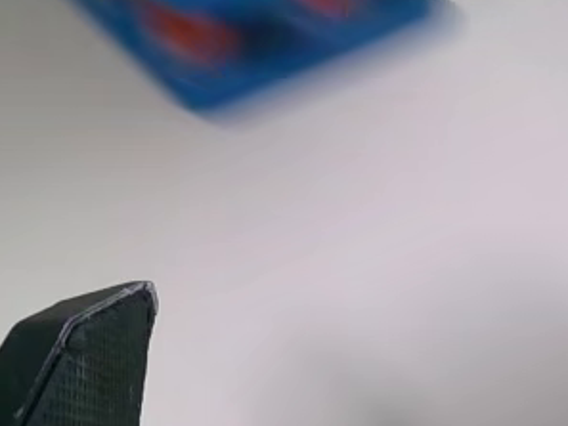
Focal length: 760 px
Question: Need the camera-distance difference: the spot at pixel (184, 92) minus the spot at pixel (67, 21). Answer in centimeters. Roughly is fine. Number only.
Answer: -5

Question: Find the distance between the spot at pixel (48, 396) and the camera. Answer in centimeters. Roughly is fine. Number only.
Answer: 7

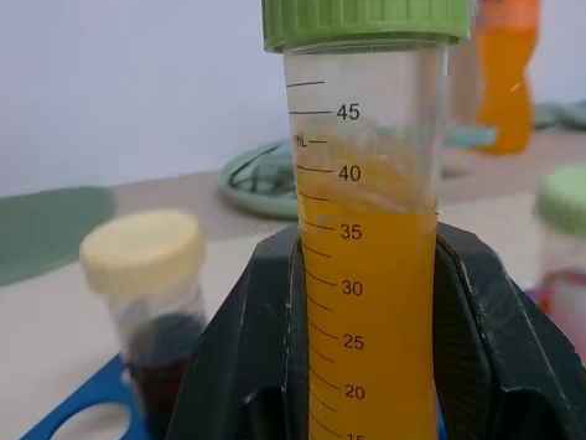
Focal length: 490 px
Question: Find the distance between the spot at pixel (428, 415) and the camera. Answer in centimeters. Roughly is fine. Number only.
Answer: 9

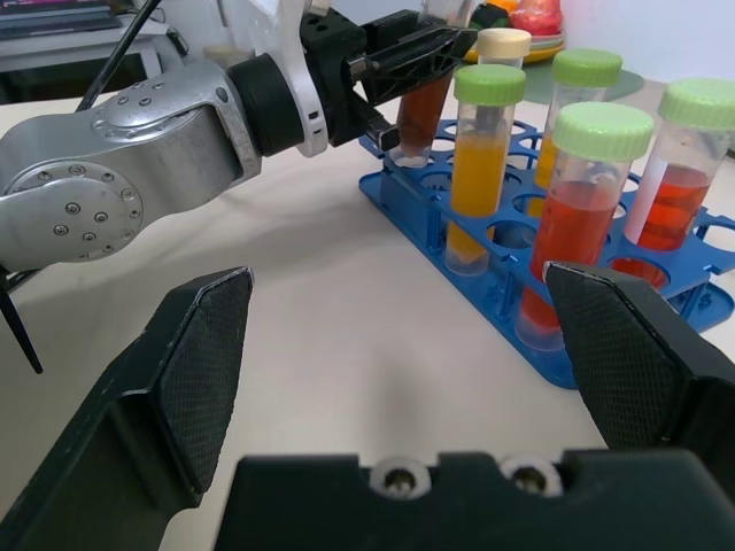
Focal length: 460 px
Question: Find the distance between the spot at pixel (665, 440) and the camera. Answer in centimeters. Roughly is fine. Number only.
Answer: 7

